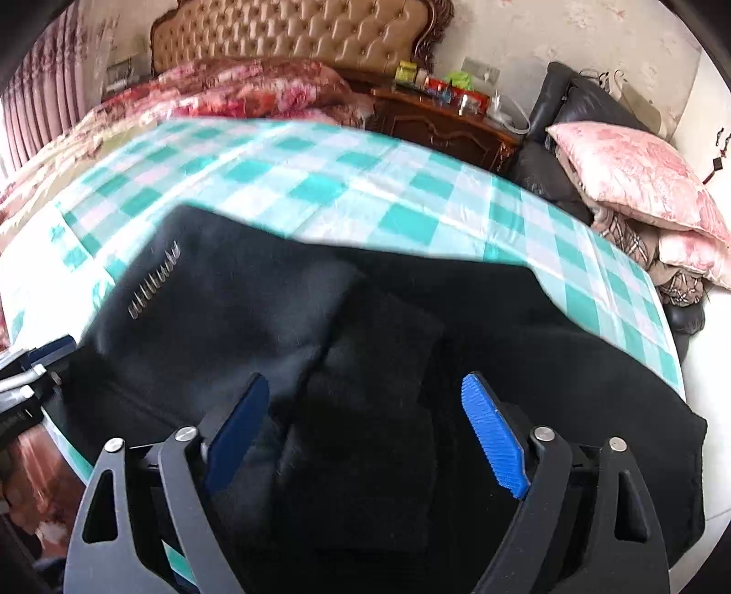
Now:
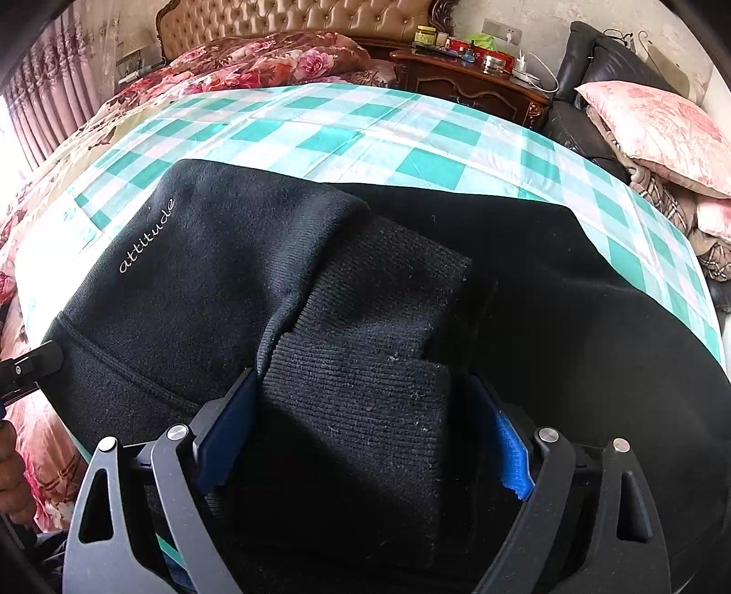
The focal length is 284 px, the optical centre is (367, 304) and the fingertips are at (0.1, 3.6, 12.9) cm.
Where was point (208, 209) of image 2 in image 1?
[216, 263]
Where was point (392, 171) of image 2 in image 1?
[374, 227]
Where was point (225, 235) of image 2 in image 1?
[232, 290]
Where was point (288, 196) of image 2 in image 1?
[292, 262]
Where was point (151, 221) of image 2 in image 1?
[155, 264]
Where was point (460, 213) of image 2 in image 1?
[435, 276]
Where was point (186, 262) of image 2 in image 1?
[196, 311]
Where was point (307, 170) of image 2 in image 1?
[298, 223]
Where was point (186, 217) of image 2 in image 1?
[194, 268]
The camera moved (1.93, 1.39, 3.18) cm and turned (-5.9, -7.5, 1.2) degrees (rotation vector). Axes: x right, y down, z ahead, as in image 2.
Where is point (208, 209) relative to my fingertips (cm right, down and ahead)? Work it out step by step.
In image 1: (216, 263)
Lens distortion: too large to triangulate
Depth by eye ~ 15.2 cm
Right of the camera ~ -10.1 cm
Down from the camera ~ -6.0 cm
Offset = (right, down, depth) - fingertips = (-10.1, -6.0, 15.2) - (0.1, 3.6, 12.9) = (-10.2, -9.6, 2.3) cm
Between the fingers? no
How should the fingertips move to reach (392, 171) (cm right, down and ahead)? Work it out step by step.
In image 1: (374, 227)
Lens distortion: too large to triangulate
Depth by eye ~ 23.8 cm
Right of the camera ~ 2.3 cm
Down from the camera ~ -12.1 cm
Offset = (right, down, depth) - fingertips = (2.3, -12.1, 23.8) - (0.1, 3.6, 12.9) = (2.2, -15.7, 10.9) cm
Between the fingers? no
